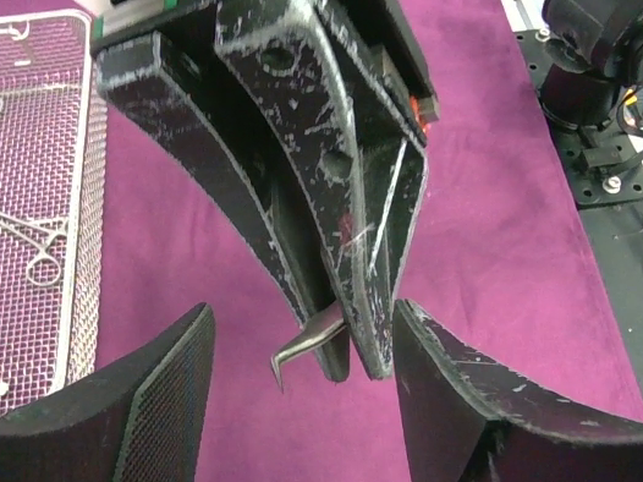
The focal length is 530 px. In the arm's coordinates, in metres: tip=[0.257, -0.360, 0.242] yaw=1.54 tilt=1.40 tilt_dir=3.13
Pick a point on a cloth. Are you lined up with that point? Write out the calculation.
Cloth: pixel (303, 471)
Spot straight below the gripper: (307, 335)
Offset right in the image ~ -0.019 m
Offset up in the image ~ -0.014 m
Image right, in the arm's axes = (cos(yaw), sin(yaw)) = (cos(1.54), sin(1.54)) = (0.031, 1.000)
Image up, in the arm's axes = (-sin(yaw), cos(yaw)) = (-1.000, 0.031)
Move = offset right * image right + offset up * image up = -0.019 * (0.031, 1.000) + (-0.014) * (-1.000, 0.031) = (0.013, -0.019) m
Target = tip + move = (0.257, -0.360) + (0.013, -0.019) = (0.270, -0.379) m
Distance to move = sqrt(0.013**2 + (-0.019)**2) = 0.023 m
Lined up (within 0.02 m)? 0.023 >= 0.02, so no
